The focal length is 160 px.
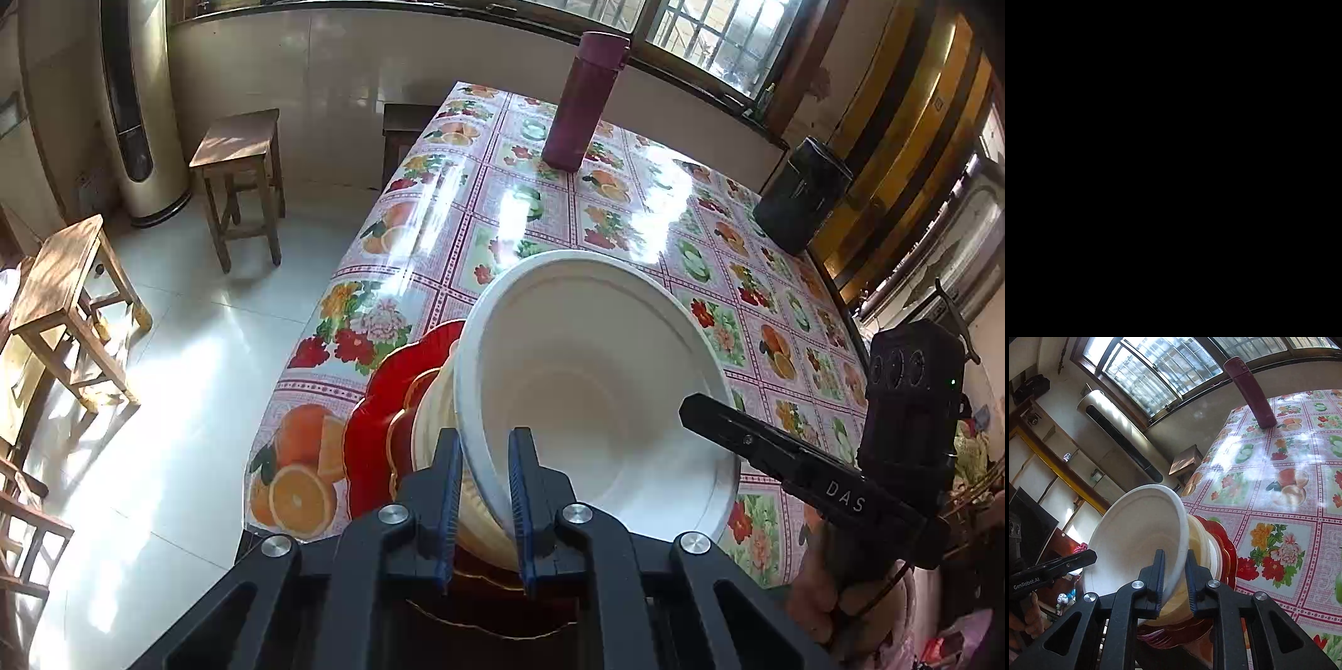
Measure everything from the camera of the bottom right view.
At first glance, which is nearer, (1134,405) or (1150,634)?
(1150,634)

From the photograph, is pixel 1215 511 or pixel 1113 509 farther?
pixel 1215 511

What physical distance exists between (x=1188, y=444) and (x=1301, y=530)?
1.79 meters

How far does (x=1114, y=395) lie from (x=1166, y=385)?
0.75 metres

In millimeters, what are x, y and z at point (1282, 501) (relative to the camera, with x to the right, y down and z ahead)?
(171, -6, 211)

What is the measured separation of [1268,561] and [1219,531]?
81mm

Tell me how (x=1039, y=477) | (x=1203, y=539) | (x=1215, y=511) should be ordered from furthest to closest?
(x=1039, y=477) → (x=1215, y=511) → (x=1203, y=539)

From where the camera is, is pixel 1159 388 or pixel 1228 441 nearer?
pixel 1228 441

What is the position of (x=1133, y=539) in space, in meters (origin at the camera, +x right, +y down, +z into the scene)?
(-0.054, 0.046, 0.195)

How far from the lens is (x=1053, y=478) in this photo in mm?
1482

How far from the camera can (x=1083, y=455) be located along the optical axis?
5.418 ft

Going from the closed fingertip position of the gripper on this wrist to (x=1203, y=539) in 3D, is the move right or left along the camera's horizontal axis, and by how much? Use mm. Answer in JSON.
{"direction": "right", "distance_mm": 28}

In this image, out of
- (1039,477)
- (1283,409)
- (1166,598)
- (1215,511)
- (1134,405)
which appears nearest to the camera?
(1166,598)

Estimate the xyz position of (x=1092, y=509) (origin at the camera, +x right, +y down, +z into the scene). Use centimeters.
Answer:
(-105.1, 6.8, 181.1)

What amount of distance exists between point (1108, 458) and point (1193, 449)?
3.756ft

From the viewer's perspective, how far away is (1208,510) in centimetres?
31.4

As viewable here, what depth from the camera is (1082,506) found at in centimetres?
172.3

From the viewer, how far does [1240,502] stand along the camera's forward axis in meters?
0.27

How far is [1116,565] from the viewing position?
18.3 centimetres

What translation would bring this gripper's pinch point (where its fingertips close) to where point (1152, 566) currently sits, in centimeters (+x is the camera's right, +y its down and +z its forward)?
(-1.3, -0.4, -3.1)

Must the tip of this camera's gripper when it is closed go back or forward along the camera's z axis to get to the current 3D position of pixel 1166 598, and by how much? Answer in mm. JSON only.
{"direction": "back", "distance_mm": 37}

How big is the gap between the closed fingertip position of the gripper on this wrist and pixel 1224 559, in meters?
0.07

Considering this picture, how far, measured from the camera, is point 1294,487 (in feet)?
0.68

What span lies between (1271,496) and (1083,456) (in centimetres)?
201.5

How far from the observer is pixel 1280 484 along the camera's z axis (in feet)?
0.76

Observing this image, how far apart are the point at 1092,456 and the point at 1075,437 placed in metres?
0.36

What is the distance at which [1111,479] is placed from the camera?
6.096 ft
